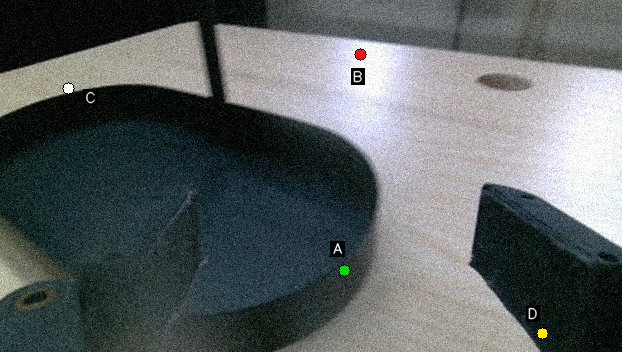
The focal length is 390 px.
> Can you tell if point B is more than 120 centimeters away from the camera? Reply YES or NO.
NO
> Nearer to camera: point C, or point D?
point D
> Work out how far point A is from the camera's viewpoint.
approximately 15.5 centimeters
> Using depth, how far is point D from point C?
approximately 49.5 centimeters
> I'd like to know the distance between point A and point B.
approximately 38.8 centimeters
